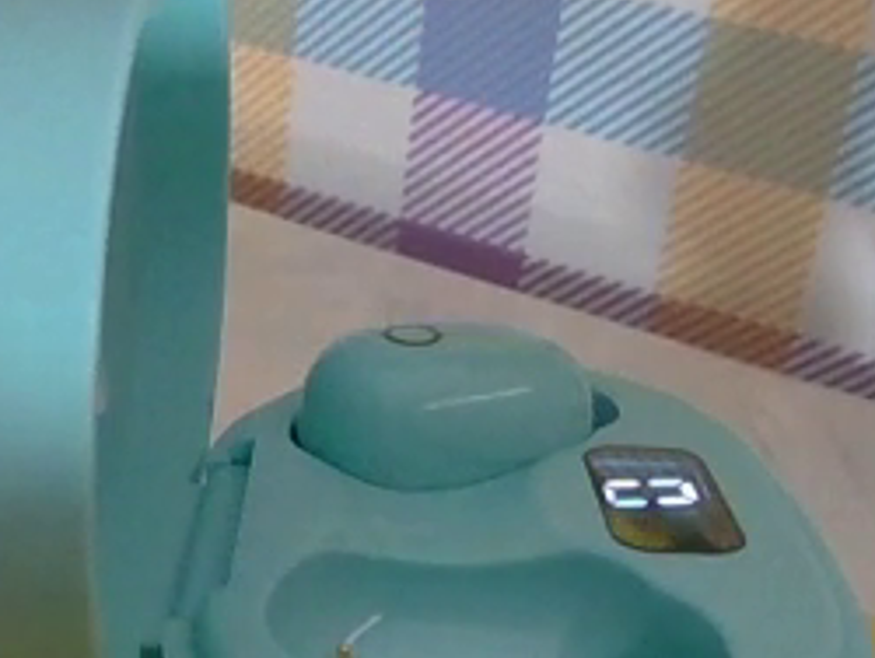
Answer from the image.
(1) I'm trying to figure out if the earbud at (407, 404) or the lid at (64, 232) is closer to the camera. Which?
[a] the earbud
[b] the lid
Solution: b
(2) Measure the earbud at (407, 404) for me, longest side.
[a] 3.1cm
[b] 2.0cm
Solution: b
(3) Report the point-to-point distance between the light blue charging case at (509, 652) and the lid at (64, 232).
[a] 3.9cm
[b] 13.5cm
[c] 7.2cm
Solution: a
